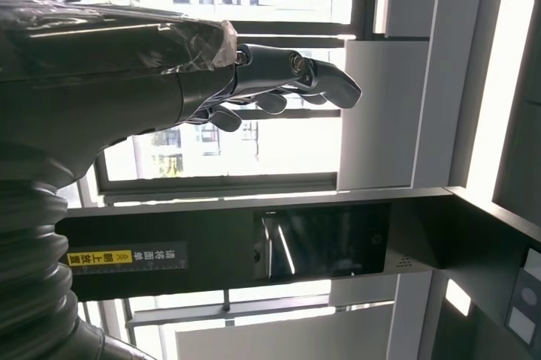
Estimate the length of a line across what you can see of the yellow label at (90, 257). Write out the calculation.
Real size: about 9.9 cm
Endpoints: (68, 259), (131, 256)
Size in the image = sqrt((131 - 68)^2 + (259 - 256)^2) = 63 px
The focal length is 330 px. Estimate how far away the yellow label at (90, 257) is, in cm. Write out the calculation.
Distance = focal length * real size / size in the image = 330 * 9.9 / 63 = 51.9 cm
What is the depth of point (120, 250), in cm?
51.4
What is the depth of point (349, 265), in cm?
56.4
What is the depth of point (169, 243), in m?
0.517
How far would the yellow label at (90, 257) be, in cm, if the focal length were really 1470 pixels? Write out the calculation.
Distance = focal length * real size / size in the image = 1470 * 9.9 / 63 = 231.0 cm
